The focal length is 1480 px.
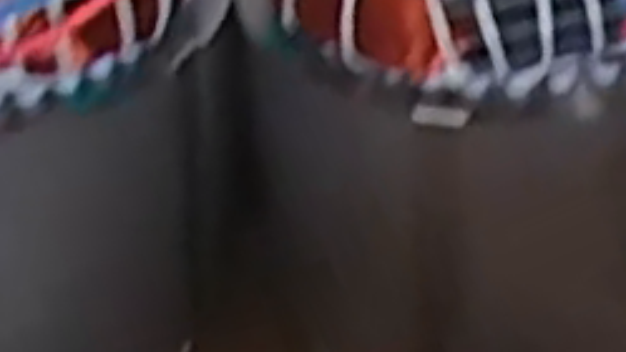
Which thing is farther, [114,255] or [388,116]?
[114,255]

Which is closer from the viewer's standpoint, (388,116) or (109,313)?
(388,116)

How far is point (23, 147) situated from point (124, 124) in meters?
0.028

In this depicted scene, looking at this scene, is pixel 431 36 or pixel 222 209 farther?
pixel 222 209

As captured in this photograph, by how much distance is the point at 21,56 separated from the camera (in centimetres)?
36.5

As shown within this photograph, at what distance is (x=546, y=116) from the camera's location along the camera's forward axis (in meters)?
0.379

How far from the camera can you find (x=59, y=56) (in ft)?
1.231

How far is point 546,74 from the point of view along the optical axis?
1.204 ft

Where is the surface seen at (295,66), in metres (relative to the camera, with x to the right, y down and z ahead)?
(-0.005, -0.029, 0.398)

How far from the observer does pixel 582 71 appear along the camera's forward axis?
0.371m

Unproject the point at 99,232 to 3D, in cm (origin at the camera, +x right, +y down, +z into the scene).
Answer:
(-6.0, 1.6, 41.2)

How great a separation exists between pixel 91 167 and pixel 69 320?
0.055 meters

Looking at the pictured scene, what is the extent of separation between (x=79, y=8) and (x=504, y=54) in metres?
0.105

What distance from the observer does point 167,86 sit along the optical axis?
398 millimetres

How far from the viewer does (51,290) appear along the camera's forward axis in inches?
16.48

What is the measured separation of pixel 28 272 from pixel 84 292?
1.9 centimetres

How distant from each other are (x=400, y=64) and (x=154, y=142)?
7.3 centimetres

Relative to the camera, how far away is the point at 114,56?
387 millimetres

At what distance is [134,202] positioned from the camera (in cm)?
41.2

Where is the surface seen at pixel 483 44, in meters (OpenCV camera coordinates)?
(0.041, -0.032, 0.360)
